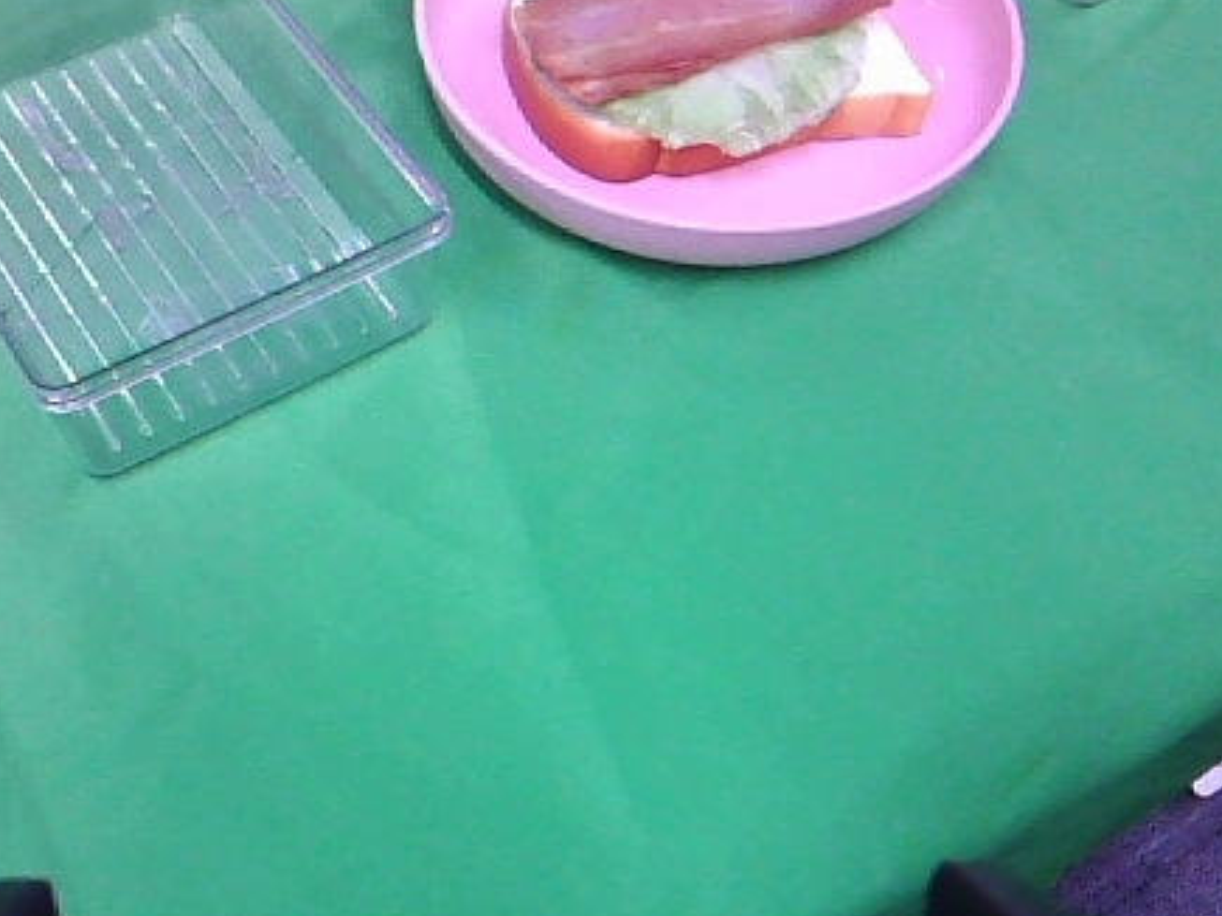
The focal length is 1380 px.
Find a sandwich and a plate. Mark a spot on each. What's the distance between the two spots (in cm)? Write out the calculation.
Sandwich: pixel (636, 82), depth ~ 46.7 cm
Plate: pixel (810, 200), depth ~ 47.8 cm
Offset in the image plane ~ 7.1 cm
Depth offset = 47.8 - 46.7 = 1.1 cm
Straight-line distance = sqrt(offset in the image plane**2 + depth offset**2) = sqrt(7.1**2 + 1.1**2) = 7.2 cm
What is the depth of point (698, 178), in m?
0.48
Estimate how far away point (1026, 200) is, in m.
0.49
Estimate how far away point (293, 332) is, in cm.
41.5
